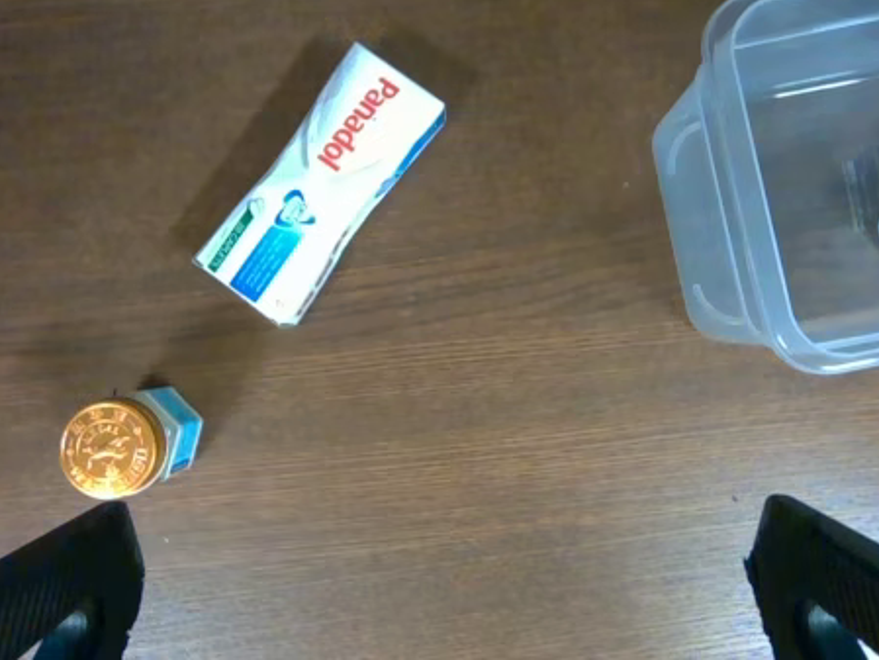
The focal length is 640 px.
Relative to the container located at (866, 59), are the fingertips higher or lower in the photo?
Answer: Lower
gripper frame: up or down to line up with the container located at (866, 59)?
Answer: Up
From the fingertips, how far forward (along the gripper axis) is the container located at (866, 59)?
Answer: 241 mm
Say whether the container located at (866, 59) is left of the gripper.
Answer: No
